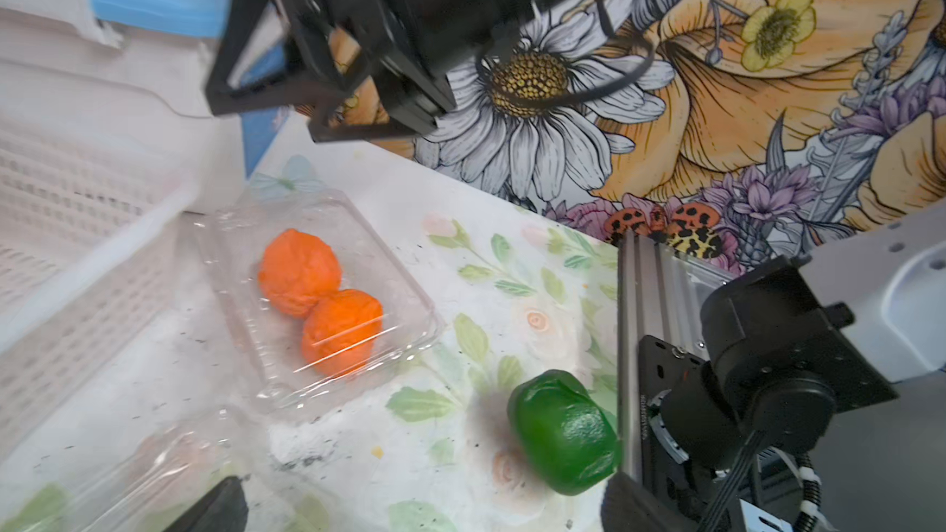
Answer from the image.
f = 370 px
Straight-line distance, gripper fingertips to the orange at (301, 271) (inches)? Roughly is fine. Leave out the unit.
9
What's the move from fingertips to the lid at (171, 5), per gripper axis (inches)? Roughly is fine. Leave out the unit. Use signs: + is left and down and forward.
[7, -5, 9]
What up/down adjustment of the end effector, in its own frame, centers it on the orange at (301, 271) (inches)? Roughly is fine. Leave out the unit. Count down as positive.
1
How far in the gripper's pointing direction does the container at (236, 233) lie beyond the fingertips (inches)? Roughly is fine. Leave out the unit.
11
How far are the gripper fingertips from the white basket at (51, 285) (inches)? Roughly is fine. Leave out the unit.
7
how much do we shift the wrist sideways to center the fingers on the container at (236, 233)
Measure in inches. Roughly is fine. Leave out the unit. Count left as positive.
7
